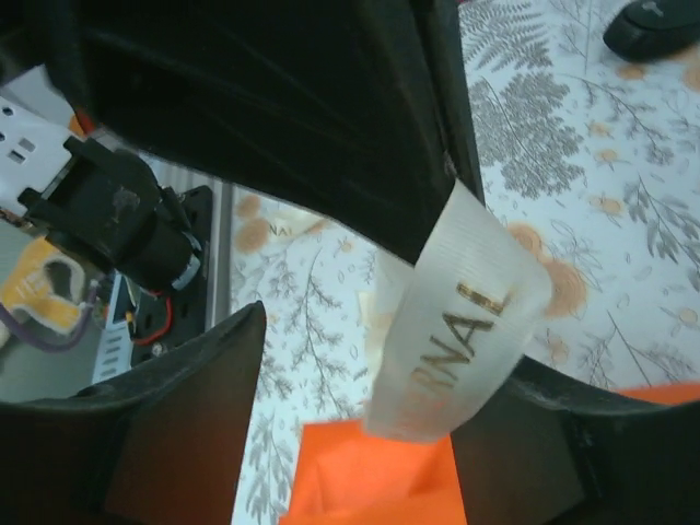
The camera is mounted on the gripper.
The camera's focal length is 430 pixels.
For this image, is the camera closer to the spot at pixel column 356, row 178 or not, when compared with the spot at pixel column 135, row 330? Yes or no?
yes
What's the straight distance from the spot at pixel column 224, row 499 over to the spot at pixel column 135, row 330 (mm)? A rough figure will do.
Measured in 3D, the distance from the spot at pixel column 224, row 499 to the spot at pixel column 135, row 330 is 336 millimeters.
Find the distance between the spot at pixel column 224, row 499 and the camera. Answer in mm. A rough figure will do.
Relative to the camera, the spot at pixel column 224, row 499 sits at a depth of 108 millimeters.
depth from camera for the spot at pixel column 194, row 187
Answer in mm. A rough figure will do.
The spot at pixel column 194, row 187 has a depth from the camera of 492 millimeters.
